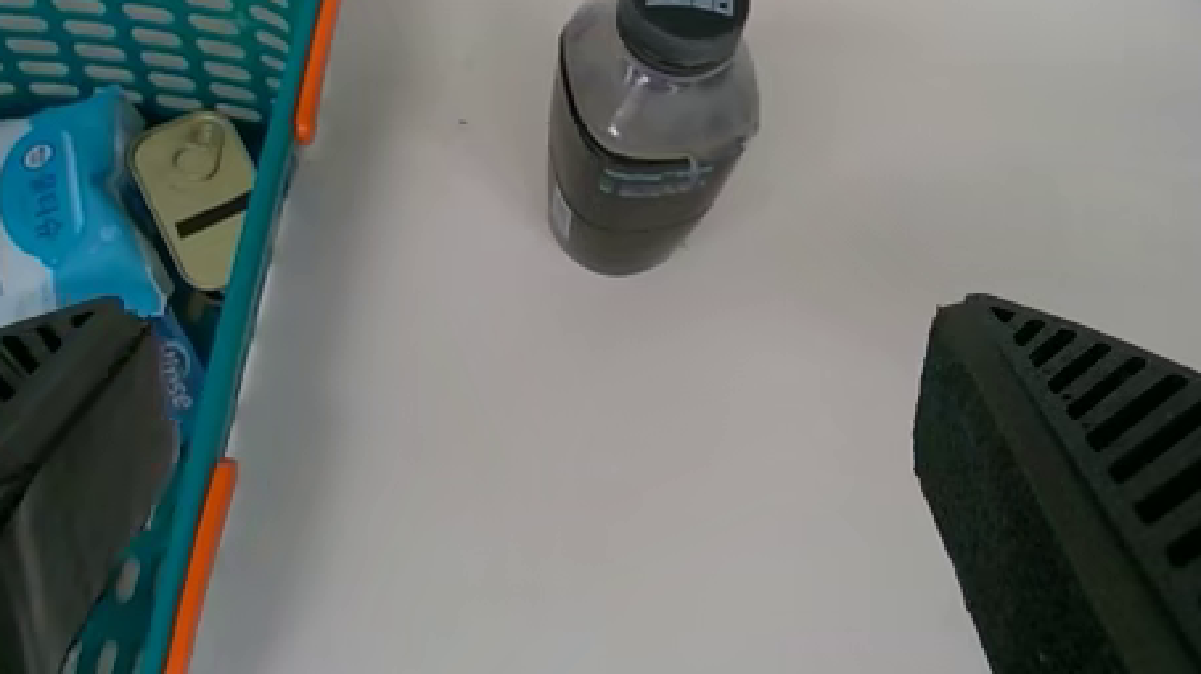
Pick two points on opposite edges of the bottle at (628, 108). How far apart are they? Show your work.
Actual size ≈ 7.2 cm
Endpoints: (548, 108), (757, 108)
Size in pixels = 757 - 548 = 209 px
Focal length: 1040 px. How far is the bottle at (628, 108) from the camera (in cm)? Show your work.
Distance from the camera = focal length × actual size / size in pixels = 1040 × 7.2 / 209 = 35.8 cm
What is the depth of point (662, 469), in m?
0.42
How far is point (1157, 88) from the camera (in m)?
0.53
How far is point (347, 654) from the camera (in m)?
0.38
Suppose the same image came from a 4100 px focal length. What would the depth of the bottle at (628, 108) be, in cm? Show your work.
Distance from the camera = focal length × actual size / size in pixels = 4100 × 7.2 / 209 = 141.2 cm
